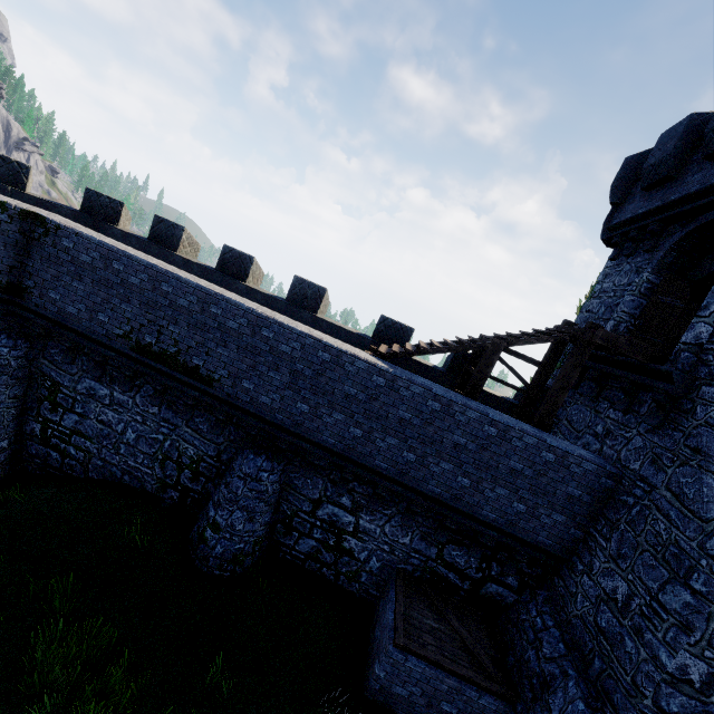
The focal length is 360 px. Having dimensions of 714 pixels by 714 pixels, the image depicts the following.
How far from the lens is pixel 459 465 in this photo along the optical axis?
9062mm

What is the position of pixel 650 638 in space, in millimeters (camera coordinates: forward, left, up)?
(6355, -5233, -5015)

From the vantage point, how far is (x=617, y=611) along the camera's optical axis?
719 centimetres

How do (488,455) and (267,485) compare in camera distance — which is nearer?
(488,455)

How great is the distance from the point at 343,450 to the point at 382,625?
173 inches

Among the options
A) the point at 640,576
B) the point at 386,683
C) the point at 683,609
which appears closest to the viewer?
the point at 683,609

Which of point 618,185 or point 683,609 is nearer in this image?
point 683,609

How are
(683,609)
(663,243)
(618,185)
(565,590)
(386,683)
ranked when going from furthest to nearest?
(618,185) → (663,243) → (565,590) → (386,683) → (683,609)

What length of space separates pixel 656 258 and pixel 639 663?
10350mm

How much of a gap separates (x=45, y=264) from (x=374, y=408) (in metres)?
9.87

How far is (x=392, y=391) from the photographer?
9.04 m

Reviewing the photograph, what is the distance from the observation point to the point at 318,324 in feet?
43.1

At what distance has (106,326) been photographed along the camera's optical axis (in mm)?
9859

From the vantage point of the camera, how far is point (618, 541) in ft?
25.8

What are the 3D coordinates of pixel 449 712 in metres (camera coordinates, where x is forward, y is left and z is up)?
(7.89, -2.03, -7.85)

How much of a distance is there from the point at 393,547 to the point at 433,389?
4823mm

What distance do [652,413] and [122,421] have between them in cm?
1430

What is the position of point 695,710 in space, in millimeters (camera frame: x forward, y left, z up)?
(5922, -5617, -5857)

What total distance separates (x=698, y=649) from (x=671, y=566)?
120cm

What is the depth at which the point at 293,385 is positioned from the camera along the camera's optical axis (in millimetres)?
9367

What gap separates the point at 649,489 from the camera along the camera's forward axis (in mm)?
7684

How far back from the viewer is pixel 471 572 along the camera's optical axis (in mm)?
9930
